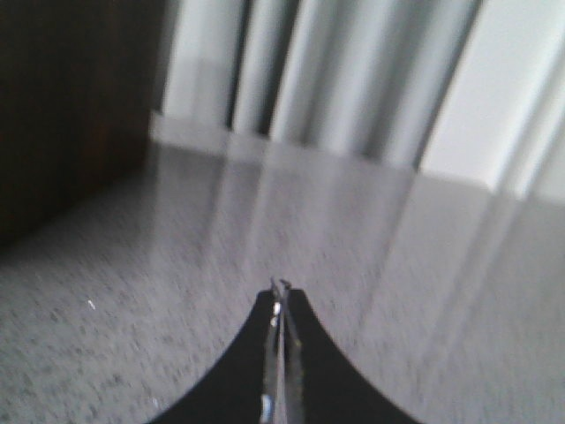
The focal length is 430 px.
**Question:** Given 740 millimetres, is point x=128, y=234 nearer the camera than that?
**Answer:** Yes

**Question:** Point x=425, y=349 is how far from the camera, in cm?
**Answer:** About 29.5 centimetres

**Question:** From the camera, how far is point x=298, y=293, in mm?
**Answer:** About 105 millimetres

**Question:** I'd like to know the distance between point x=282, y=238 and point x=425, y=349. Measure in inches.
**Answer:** About 6.1 inches

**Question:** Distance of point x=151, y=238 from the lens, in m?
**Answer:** About 0.346 metres

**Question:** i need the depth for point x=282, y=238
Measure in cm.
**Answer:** About 39.6 centimetres

